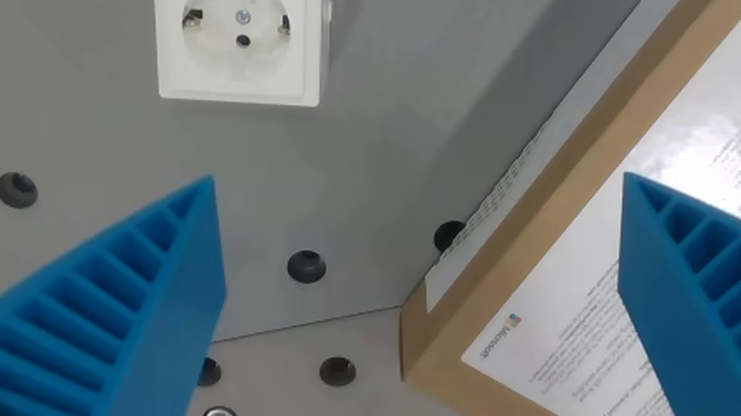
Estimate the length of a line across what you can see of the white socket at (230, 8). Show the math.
True size ≈ 6.4 cm
Endpoints: (155, 4), (329, 15)
Size in the image = √((329 - 155)² + (15 - 4)²) = 174 px
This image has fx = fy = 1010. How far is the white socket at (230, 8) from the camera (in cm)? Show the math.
Depth = focal length · true size / size in the image = 1010 · 6.4 / 174 = 37.1 cm
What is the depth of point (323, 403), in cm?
50.8
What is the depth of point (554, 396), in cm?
43.3
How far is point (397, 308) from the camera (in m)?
0.486
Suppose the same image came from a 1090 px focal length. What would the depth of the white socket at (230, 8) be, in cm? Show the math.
Depth = focal length · true size / size in the image = 1090 · 6.4 / 174 = 40.1 cm
